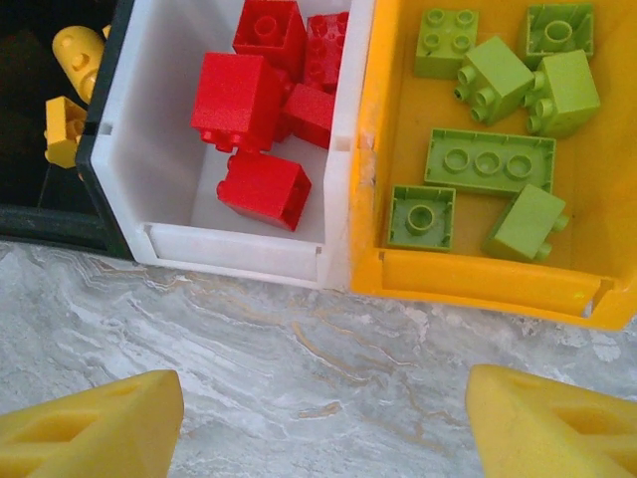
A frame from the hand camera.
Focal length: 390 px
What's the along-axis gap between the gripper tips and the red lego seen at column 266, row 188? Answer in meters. 0.129 m
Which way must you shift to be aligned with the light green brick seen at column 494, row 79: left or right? right
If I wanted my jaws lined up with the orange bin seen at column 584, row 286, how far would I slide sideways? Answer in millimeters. 110 mm to the right
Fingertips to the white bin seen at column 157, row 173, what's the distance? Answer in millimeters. 159 mm
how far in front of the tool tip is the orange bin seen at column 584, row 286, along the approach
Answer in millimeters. 67 mm
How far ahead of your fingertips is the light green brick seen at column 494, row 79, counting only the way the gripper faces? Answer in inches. 5.6 in
